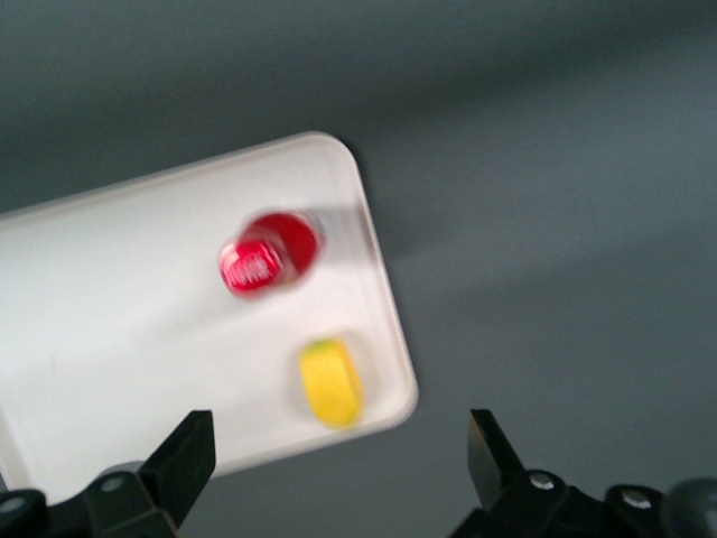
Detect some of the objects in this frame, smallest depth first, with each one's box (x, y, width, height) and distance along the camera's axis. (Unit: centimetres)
1. red bottle: [220, 213, 104, 83], 24.7 cm
2. white tray: [0, 133, 417, 369], 37.6 cm

